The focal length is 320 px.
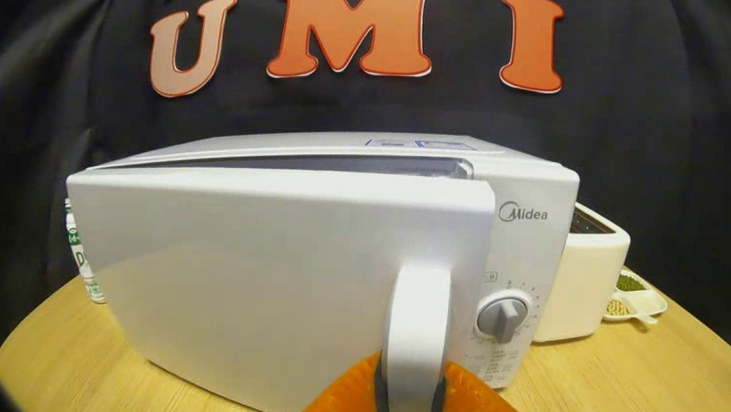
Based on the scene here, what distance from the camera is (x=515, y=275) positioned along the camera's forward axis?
0.185 metres

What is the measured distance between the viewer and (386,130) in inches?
25.55

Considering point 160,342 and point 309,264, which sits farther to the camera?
point 160,342

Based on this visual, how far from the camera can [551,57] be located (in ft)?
1.796

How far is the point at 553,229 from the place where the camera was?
6.87 inches

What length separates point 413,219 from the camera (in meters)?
0.123

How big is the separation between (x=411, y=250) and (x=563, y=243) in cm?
12.1

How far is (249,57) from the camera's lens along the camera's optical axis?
0.620m

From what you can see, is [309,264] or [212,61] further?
[212,61]

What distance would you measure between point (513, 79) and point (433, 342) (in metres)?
0.667

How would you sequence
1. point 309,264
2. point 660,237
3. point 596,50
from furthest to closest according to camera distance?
1. point 660,237
2. point 596,50
3. point 309,264

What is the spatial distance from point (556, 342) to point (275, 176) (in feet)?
1.233

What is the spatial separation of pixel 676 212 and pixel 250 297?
108.3 cm

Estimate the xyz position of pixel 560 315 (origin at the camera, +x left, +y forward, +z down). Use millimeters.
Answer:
(-214, 287, 139)

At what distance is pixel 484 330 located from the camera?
0.633 feet

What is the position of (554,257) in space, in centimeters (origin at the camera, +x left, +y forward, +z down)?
(-12.3, 18.1, 3.7)

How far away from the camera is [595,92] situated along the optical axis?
558mm

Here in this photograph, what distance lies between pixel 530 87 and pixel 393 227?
2.116 ft

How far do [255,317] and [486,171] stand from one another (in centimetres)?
16.0

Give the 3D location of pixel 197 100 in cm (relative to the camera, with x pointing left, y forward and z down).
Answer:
(41.7, 66.6, -29.9)

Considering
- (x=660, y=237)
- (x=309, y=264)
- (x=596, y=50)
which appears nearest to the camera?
(x=309, y=264)

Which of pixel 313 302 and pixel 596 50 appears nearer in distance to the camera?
pixel 313 302

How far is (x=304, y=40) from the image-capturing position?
596mm
